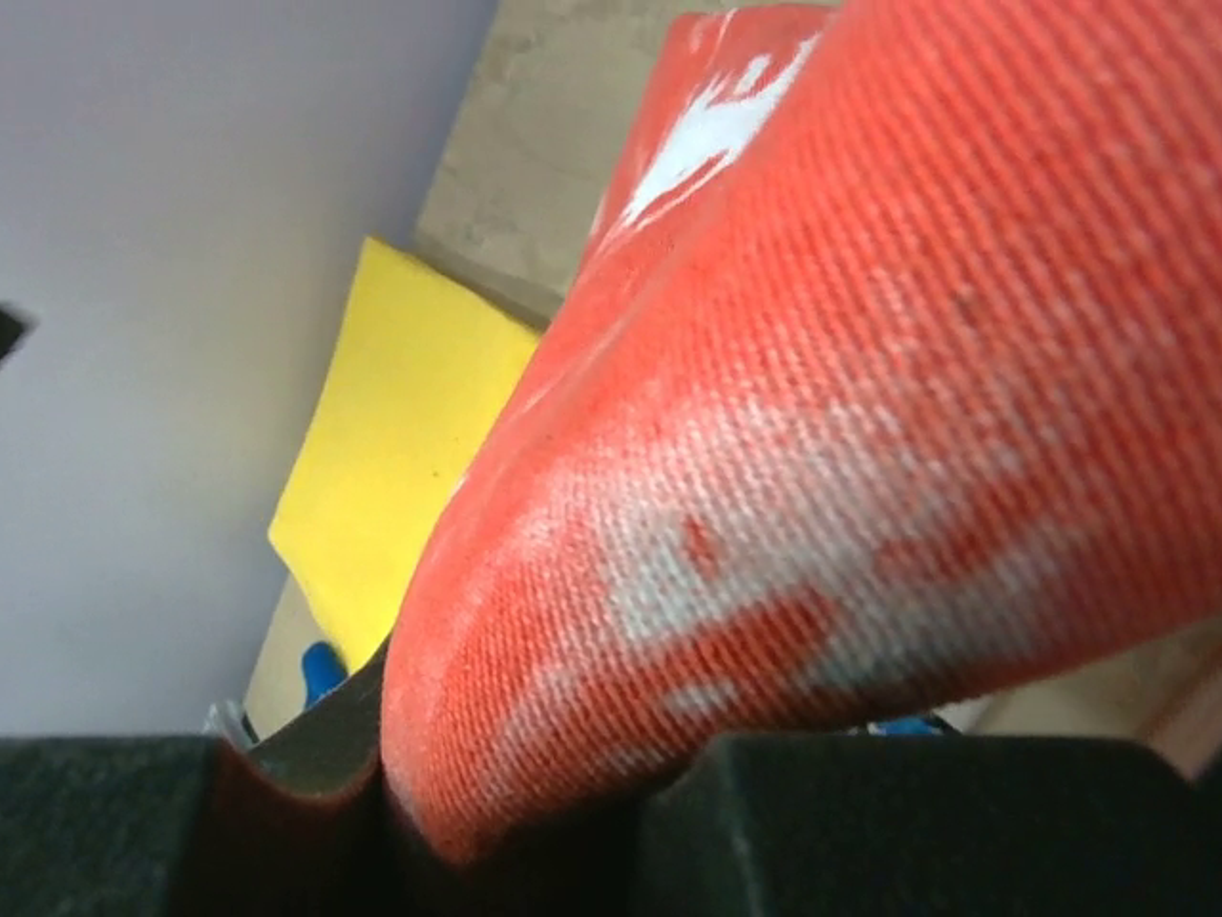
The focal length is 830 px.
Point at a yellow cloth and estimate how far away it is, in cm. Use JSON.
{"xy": [430, 358], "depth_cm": 57.9}
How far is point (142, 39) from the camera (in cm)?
52.5
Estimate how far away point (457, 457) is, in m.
0.54
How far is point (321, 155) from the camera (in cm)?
61.3
